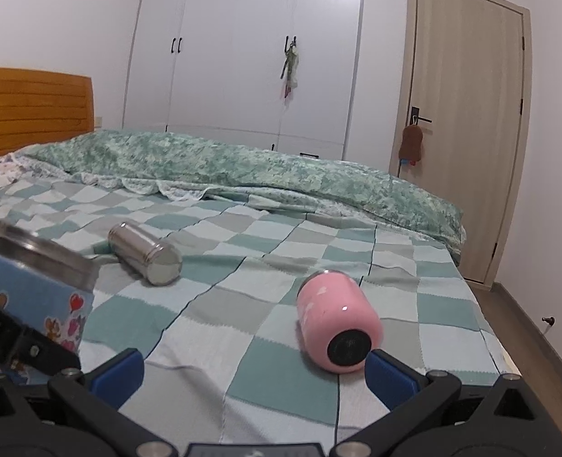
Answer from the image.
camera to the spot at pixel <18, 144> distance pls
4.6 feet

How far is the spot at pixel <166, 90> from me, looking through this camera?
7.5 feet

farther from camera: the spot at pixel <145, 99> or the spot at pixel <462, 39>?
The spot at pixel <145, 99>

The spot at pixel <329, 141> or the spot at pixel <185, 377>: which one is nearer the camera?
The spot at pixel <185, 377>

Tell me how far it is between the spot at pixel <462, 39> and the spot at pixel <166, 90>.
6.9 feet

